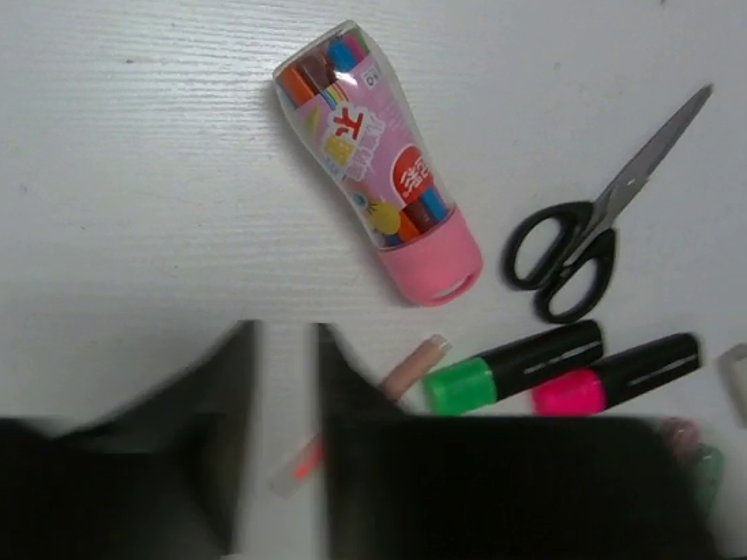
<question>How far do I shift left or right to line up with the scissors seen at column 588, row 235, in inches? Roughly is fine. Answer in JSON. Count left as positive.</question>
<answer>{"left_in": -6}</answer>
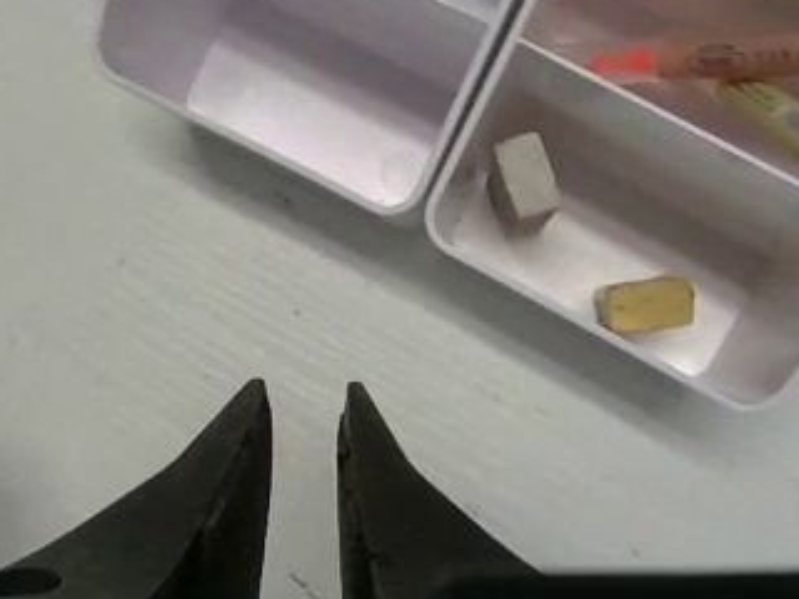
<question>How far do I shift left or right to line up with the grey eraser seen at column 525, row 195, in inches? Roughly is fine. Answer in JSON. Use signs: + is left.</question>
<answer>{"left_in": -2}</answer>
